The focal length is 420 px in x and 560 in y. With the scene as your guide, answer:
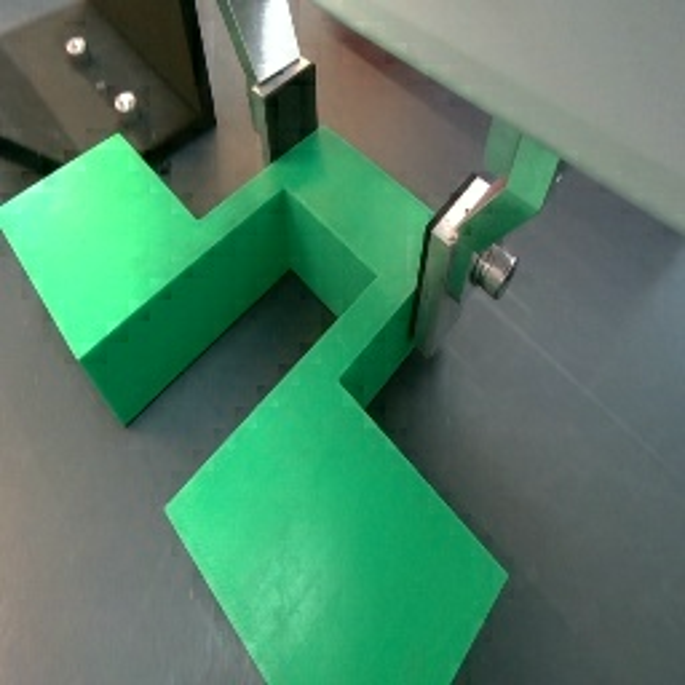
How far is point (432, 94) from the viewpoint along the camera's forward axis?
21.0 centimetres

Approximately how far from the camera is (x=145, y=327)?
13.0cm

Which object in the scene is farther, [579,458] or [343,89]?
[343,89]

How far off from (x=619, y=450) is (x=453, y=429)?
0.052 metres

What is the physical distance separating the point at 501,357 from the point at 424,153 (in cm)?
8.4

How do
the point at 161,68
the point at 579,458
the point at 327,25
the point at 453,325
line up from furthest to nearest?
the point at 327,25
the point at 161,68
the point at 453,325
the point at 579,458

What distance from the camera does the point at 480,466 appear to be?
12.7 cm

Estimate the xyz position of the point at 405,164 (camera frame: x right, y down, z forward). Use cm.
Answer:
(3.2, -6.0, 18.7)

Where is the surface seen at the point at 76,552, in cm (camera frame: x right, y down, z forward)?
(-7.2, 4.4, 11.6)

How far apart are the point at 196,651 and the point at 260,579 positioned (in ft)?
0.104

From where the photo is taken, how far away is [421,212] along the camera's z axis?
0.143m

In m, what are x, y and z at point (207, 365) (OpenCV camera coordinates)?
(-0.044, 0.006, 0.144)

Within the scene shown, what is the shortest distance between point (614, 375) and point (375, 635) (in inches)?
4.25

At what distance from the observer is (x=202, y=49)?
6.91 inches

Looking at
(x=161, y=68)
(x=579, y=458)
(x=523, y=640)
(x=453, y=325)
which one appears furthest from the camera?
(x=161, y=68)

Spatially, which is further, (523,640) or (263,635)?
(523,640)

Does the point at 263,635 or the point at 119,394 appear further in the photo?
the point at 119,394

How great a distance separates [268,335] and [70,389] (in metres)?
0.067

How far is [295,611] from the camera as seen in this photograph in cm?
8.9

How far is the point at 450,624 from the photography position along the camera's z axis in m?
0.089

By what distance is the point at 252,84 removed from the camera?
0.472 feet

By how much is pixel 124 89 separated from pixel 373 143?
12.2 centimetres

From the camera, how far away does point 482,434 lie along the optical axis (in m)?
0.132
